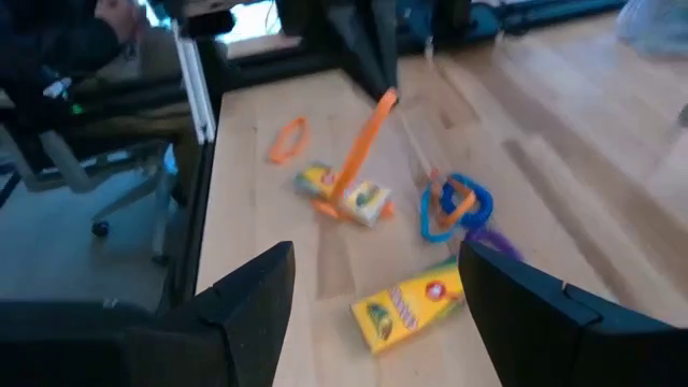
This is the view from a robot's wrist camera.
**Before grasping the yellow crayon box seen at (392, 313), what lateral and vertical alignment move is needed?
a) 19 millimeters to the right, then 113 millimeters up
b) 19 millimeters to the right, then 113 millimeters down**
b

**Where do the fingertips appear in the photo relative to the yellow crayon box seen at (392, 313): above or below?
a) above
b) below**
a

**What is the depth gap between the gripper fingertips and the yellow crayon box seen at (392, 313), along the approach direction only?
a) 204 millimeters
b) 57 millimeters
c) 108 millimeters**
c

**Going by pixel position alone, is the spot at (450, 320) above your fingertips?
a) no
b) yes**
a

